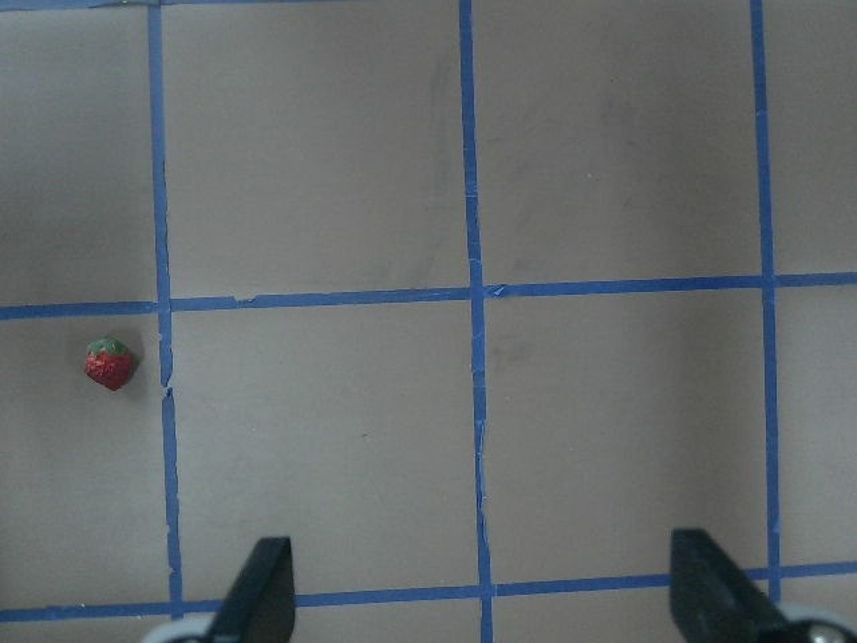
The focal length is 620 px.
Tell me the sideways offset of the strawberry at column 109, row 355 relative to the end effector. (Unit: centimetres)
25.1 cm to the left.
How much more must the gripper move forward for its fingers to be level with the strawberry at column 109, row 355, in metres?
0.295 m.
